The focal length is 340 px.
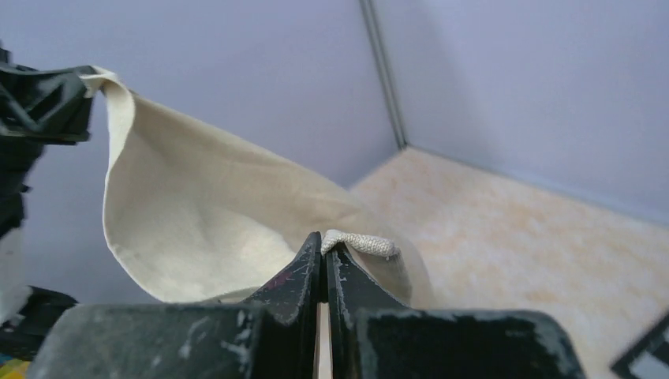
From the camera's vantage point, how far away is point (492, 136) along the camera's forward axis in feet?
2.717

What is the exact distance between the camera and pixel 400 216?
844 mm

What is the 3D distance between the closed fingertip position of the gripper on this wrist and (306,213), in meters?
0.126

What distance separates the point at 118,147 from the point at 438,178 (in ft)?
2.549

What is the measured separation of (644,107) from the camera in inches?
21.62

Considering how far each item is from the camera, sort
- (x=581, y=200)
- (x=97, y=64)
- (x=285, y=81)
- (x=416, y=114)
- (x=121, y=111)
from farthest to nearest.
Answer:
(x=416, y=114), (x=285, y=81), (x=581, y=200), (x=97, y=64), (x=121, y=111)

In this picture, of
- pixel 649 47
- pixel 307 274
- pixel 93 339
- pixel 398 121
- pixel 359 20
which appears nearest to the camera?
pixel 93 339

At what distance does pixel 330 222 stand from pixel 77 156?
0.636m

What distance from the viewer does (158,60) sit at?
67.9 centimetres

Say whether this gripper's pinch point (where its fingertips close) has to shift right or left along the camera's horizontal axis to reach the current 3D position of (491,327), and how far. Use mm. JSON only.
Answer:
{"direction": "right", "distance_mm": 19}

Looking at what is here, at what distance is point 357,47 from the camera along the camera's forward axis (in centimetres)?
93.5

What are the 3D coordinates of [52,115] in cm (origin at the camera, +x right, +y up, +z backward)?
(-28.1, 7.6, -33.5)

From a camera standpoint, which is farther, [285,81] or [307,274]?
[285,81]

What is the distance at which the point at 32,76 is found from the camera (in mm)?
341

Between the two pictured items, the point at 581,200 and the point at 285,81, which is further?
the point at 285,81

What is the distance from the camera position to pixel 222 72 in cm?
75.5

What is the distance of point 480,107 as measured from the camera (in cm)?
81.4

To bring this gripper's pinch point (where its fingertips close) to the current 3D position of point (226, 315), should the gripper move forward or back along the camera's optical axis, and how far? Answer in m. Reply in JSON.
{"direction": "back", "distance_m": 0.116}

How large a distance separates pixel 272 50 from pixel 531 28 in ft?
1.775

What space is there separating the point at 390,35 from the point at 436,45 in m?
0.154

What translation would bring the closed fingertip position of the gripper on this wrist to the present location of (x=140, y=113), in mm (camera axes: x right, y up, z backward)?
(-172, 92, -158)

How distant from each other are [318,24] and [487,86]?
1.418ft

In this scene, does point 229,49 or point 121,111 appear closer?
point 121,111

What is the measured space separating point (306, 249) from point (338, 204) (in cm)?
14.4

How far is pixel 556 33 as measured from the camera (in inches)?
23.23

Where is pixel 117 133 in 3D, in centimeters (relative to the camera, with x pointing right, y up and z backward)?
(-19.3, 5.2, -30.1)

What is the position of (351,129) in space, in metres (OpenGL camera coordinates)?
(0.049, 0.184, -1.016)
